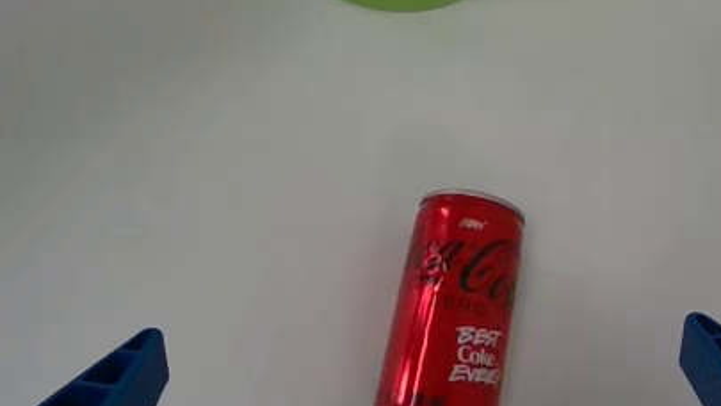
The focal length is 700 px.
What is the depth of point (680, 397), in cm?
34.5
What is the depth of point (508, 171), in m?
0.379
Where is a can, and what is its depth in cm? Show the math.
Location: (454, 316)
Edges: (395, 305), (510, 328)
Size in pixels = √((510 - 395)² + (328 - 305)²) = 117 px
True size ≈ 5.1 cm
Distance from the camera = focal length × true size / size in pixels = 700 × 5.1 / 117 = 30.5 cm
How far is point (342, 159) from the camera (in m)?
0.361
